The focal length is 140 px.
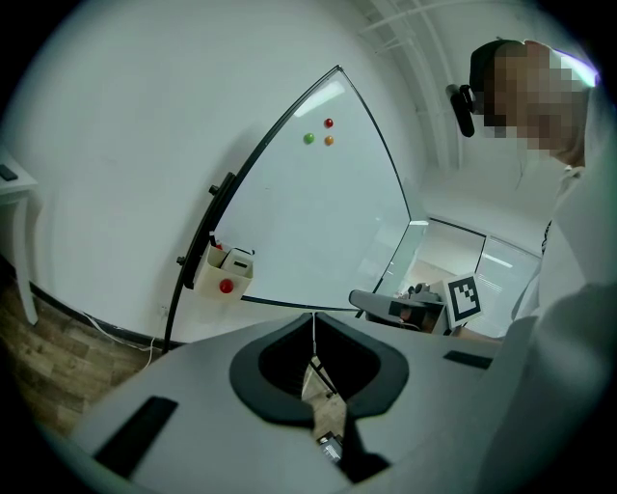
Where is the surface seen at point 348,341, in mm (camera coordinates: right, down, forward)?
(21, 53, 70)

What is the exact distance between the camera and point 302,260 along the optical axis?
542 mm

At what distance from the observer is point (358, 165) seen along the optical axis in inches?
21.40

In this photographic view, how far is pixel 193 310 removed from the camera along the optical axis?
2.221ft

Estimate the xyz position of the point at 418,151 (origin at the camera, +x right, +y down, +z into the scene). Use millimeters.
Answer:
(1634, -1405, 1657)

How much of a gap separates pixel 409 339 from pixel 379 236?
0.872m

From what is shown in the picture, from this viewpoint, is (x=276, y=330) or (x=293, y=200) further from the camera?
(x=293, y=200)

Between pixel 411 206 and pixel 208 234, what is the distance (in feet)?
6.662

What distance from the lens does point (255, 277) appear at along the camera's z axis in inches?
17.70

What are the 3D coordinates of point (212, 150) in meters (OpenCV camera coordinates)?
(-0.437, -0.428, 0.512)

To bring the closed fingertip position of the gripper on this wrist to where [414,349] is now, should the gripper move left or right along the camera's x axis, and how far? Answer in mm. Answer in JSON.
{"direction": "right", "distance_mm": 42}

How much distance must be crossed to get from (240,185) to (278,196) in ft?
0.358

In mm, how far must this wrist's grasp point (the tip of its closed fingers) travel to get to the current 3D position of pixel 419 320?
152

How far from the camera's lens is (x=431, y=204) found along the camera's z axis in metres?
1.887

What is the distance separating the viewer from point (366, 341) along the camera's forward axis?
0.065m

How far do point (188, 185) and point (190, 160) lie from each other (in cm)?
11.2

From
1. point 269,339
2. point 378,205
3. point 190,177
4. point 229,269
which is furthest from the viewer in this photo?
point 378,205

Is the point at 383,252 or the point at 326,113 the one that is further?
the point at 383,252

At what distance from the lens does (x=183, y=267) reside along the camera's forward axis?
0.306 metres

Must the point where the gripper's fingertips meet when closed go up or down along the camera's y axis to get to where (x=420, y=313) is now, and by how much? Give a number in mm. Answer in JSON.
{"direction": "down", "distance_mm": 35}

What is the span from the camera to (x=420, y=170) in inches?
72.69

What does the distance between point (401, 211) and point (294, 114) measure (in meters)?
0.938

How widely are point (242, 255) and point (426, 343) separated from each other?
1.073ft

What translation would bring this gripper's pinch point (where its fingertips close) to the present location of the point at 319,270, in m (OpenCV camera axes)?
(0.034, 0.056, 0.510)

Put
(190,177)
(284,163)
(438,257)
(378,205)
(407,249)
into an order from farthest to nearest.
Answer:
(438,257), (407,249), (378,205), (190,177), (284,163)

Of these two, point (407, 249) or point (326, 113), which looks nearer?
point (326, 113)

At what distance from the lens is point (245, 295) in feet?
1.478
